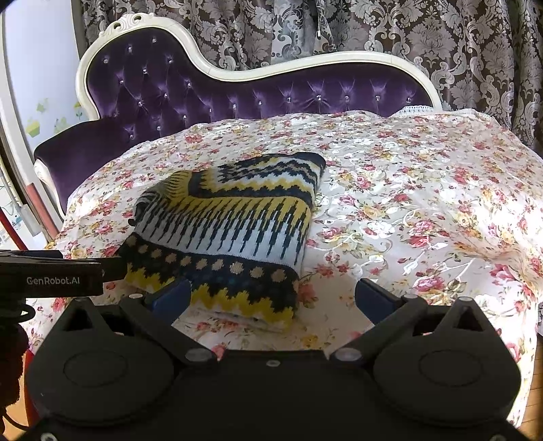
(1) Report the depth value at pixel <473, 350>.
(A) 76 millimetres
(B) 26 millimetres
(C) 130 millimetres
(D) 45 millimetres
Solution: D
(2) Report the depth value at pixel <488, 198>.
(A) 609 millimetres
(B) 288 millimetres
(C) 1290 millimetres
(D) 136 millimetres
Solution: B
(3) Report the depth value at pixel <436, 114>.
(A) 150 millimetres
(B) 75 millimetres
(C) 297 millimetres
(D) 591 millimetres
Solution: D
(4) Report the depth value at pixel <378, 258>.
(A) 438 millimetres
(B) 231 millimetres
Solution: B
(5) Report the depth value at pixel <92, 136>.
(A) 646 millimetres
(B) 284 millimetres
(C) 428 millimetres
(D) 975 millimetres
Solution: A
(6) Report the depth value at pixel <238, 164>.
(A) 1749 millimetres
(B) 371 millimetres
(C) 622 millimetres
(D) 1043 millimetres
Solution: B
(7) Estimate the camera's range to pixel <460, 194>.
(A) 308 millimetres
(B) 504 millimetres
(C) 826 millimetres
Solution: A
